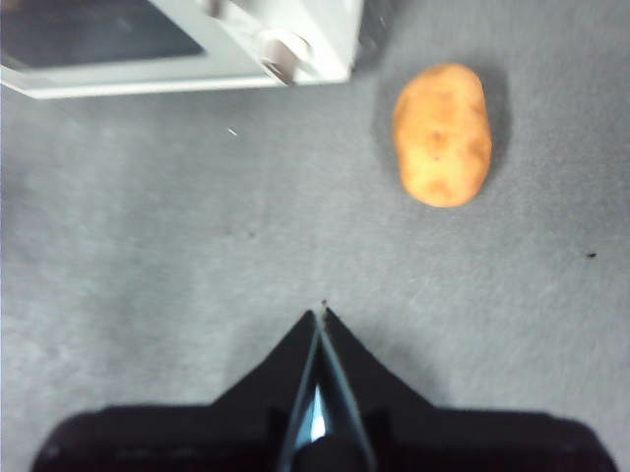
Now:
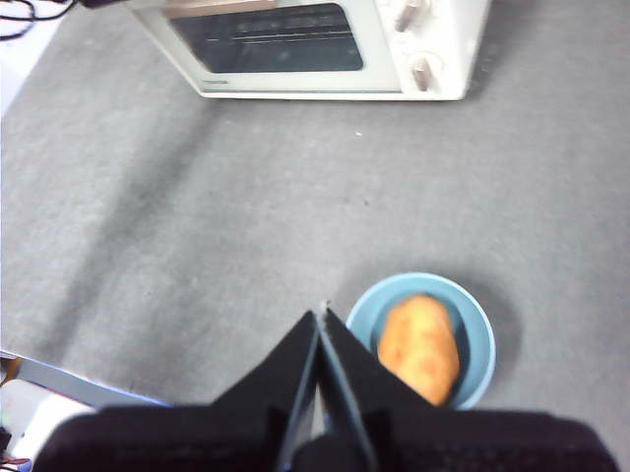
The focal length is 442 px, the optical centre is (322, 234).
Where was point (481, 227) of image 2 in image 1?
[393, 263]
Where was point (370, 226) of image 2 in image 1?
[258, 267]
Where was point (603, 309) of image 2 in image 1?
[551, 376]
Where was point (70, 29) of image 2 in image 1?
out of view
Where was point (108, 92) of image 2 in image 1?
out of view
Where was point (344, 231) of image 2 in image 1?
[227, 275]
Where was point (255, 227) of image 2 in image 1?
[123, 274]
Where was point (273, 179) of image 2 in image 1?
[136, 205]
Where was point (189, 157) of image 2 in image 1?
[36, 179]
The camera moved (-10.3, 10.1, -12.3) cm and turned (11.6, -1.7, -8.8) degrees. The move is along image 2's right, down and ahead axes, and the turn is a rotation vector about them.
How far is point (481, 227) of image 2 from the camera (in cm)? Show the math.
In image 1: (393, 263)
Lens distortion: small
Corrected for the turn = (393, 263) rotated by (-11.6, 1.7, 8.8) degrees = (397, 368)
Shift in y = 368 - 227 = 141 px
Pixels from centre = 368 - 234 = 134 px
Depth = (focal length · move down - pixels from centre · move ahead) / shift = (442 · 10.1 - 134 · (-12.3)) / 141 = (4464.2 - (-1648.2)) / 141 = 6112.4 / 141 = 43.4 cm
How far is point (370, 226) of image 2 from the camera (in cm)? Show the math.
In image 1: (258, 267)
Lens distortion: small
Corrected for the turn = (258, 267) rotated by (-11.6, 1.7, 8.8) degrees = (258, 349)
Shift in y = 349 - 226 = 123 px
Pixels from centre = 349 - 234 = 115 px
Depth = (focal length · move down - pixels from centre · move ahead) / shift = (442 · 10.1 - 115 · (-12.3)) / 123 = (4464.2 - (-1414.5)) / 123 = 5878.7 / 123 = 47.8 cm
